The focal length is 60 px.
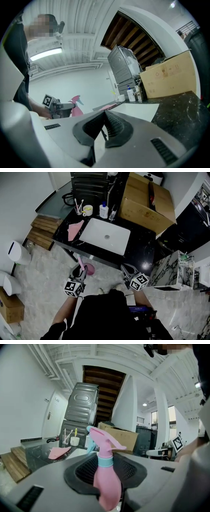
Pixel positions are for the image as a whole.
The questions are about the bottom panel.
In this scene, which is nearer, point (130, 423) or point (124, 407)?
point (130, 423)

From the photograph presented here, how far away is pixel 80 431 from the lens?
3.016 ft

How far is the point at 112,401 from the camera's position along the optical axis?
6.504 feet

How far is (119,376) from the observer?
1.261m

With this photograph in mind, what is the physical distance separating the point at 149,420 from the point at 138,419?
60.17 inches

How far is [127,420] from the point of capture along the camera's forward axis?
1204 mm

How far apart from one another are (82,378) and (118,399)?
5.003ft

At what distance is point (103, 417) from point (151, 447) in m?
2.269

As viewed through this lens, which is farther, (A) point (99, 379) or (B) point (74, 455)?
(A) point (99, 379)

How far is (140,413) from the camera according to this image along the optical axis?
6.051 metres

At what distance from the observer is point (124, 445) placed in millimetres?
758

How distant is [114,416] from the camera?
2.338 meters

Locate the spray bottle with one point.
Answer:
(106,479)

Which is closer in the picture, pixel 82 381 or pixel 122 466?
pixel 122 466

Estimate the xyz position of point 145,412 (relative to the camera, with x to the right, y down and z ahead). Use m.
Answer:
(5.048, -1.875, 6.046)

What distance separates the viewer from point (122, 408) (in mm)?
1654

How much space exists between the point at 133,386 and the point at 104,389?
3.094 feet

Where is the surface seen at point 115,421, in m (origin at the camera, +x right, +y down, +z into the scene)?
(0.400, -0.232, 2.081)
